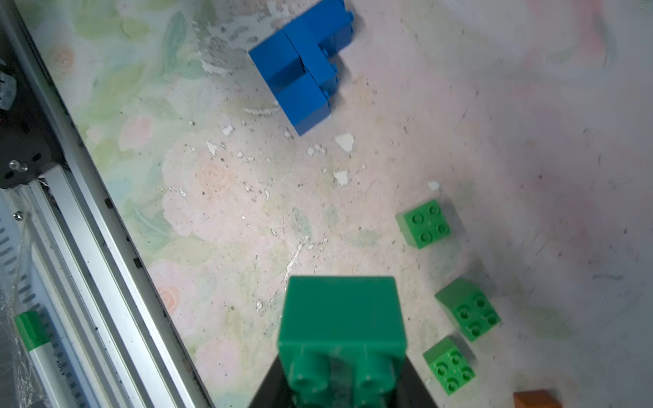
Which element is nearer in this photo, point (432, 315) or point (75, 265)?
point (432, 315)

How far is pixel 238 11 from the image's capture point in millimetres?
274

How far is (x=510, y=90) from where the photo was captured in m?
0.24

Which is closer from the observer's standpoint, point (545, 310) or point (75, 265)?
point (545, 310)

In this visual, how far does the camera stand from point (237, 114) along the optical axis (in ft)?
0.88

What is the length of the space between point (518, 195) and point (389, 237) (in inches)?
5.33

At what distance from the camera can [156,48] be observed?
11.04 inches

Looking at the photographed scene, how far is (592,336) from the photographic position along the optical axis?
0.22 metres

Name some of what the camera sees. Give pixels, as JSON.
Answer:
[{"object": "orange brick", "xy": [538, 403]}, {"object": "darker green brick", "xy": [341, 313]}]

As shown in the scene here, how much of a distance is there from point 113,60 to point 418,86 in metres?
0.34

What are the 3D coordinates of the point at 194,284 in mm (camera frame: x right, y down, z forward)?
(-140, 81, 262)

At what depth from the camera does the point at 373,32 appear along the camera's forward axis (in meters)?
0.26

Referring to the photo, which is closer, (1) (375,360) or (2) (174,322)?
(1) (375,360)

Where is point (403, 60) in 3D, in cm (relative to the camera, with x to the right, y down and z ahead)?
(8.2, -14.2, 25.5)

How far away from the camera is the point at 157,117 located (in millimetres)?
276

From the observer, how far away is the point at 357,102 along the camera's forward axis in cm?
25.6

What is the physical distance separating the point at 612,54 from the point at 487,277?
24.8 cm

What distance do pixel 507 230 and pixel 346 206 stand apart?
16.3 cm
